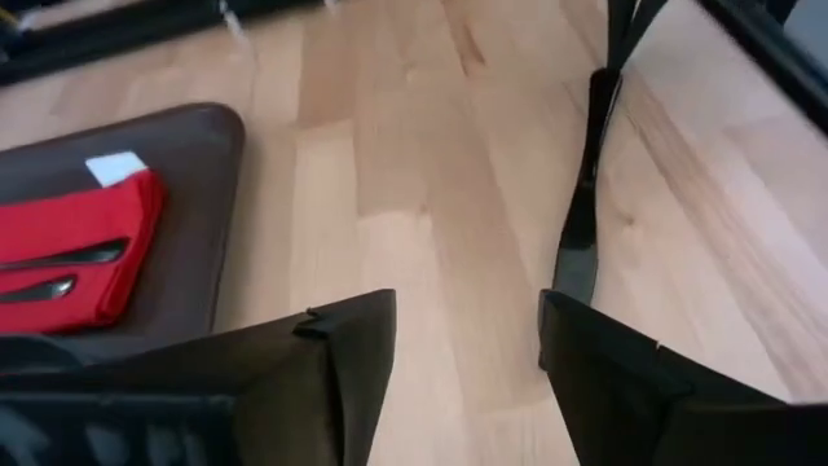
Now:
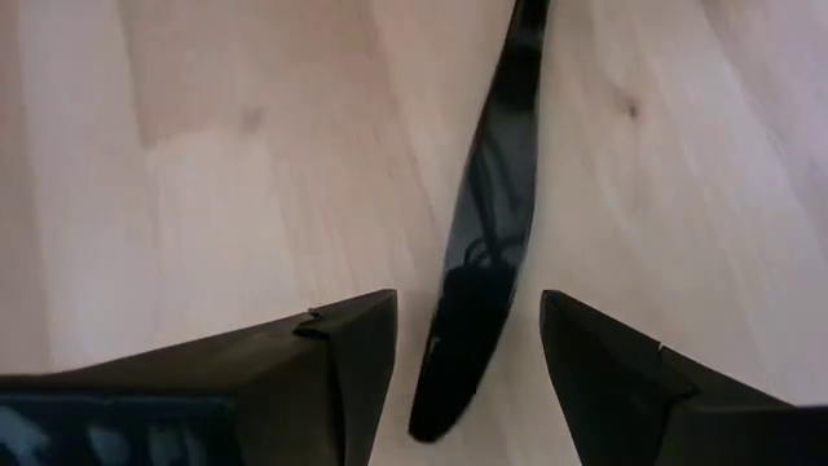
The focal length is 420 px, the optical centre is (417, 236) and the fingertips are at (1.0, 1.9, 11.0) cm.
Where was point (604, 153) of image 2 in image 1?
[616, 246]
